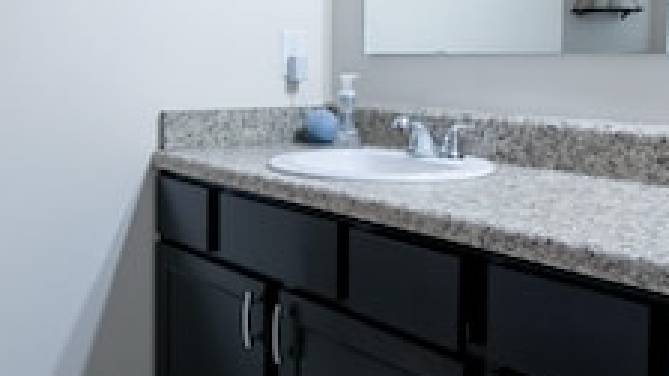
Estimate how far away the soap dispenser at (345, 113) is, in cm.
227.5
